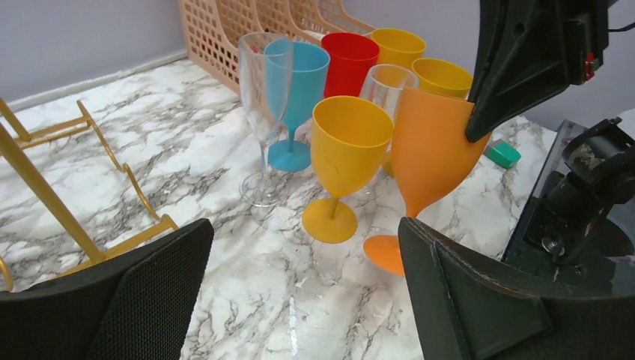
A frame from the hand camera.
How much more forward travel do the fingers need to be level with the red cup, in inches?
Approximately 15 inches
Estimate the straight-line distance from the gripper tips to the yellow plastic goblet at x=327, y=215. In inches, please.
Approximately 12 inches
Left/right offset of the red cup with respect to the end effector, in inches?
2 inches to the right
